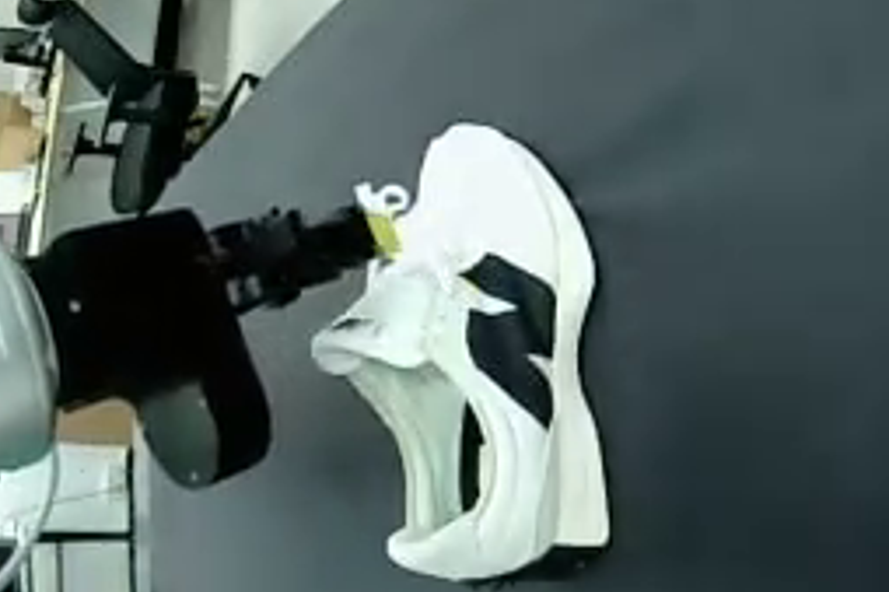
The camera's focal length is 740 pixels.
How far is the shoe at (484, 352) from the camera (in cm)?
43.2
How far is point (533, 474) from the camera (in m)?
0.39
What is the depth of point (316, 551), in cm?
67.5
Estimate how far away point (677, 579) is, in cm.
36.1
